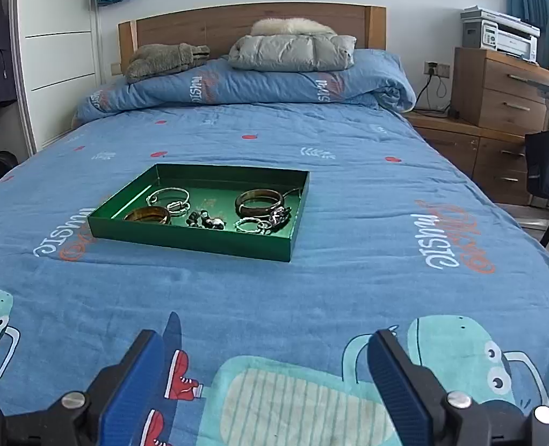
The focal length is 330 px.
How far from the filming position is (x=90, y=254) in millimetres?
405

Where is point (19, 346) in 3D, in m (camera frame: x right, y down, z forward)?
(-0.289, 0.135, 0.270)

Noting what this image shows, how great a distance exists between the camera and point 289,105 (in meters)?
1.309

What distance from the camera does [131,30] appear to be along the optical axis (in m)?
1.638

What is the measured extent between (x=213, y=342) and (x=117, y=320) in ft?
0.360

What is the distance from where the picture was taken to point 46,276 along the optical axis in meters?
0.371

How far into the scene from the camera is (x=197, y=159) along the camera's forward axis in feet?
2.423

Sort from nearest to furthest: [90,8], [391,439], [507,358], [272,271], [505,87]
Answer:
[391,439]
[507,358]
[272,271]
[505,87]
[90,8]

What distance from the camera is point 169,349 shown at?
0.911 feet

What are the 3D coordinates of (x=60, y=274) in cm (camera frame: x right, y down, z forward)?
(-28.9, 6.6, 37.4)

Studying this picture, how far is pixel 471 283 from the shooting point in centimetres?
34.5

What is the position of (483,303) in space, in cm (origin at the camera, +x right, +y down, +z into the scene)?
(23.9, 8.8, 31.4)

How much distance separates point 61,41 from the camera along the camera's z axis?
1390 millimetres

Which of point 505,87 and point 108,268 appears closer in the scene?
point 108,268

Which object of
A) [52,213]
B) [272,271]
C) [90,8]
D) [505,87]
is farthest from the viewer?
[90,8]

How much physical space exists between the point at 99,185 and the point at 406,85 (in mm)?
1307

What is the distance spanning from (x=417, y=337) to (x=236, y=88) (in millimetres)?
1291

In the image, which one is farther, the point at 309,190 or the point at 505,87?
the point at 505,87

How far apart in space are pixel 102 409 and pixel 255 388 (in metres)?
0.209

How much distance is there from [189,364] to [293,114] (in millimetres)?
1056

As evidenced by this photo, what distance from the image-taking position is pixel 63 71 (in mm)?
1473

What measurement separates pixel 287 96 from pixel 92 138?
802 mm

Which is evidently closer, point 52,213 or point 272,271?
point 272,271
